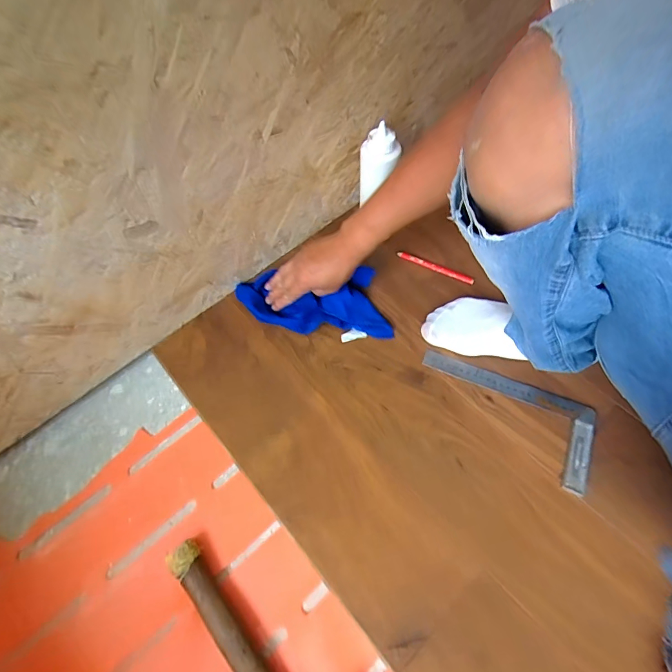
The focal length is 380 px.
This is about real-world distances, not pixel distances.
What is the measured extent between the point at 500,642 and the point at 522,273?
415mm

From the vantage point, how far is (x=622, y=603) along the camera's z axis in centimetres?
44.3

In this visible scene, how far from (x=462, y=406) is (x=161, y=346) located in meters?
0.480

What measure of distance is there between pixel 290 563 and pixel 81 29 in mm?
590

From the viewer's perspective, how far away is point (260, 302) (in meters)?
0.638

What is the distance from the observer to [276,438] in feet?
1.772

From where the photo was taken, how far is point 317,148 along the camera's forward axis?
1.896 ft

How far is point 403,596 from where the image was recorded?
45.3cm

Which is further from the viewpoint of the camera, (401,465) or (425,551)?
(401,465)

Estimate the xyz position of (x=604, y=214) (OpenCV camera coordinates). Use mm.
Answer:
(147, -66, 209)

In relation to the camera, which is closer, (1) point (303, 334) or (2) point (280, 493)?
(2) point (280, 493)

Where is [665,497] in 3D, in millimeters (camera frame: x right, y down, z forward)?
(400, 196, 464)

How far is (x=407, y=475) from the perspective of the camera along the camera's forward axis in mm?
519

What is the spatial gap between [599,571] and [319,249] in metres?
0.542

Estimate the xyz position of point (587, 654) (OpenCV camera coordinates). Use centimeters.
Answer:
(27.6, 35.0, 42.0)

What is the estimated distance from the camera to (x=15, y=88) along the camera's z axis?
31.3 cm

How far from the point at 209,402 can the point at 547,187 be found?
48.8 cm

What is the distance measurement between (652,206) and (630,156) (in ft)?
0.108

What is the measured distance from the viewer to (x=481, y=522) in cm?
49.1

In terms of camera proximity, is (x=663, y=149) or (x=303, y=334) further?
(x=303, y=334)

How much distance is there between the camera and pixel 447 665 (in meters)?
0.418
